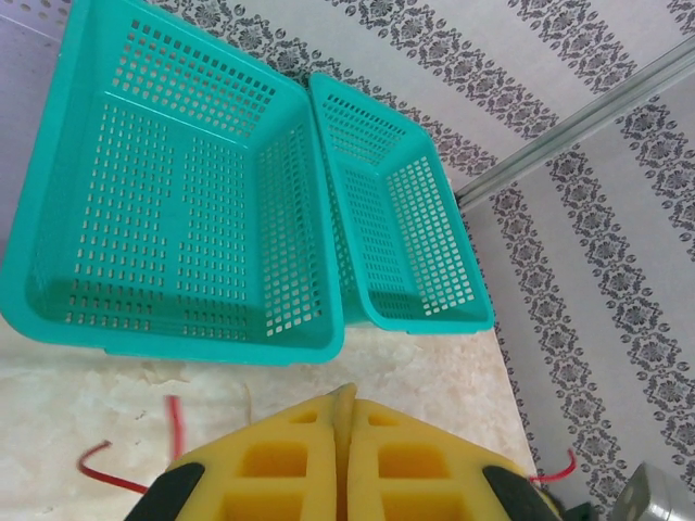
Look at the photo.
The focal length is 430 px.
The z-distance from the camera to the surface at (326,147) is 495 millimeters.
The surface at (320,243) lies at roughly 440 millimeters from the camera.
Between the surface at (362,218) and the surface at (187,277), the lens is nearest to the surface at (187,277).
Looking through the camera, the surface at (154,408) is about 369 millimeters away.
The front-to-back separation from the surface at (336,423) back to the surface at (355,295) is 364 millimeters.
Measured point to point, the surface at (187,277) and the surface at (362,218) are 308 millimeters apart.
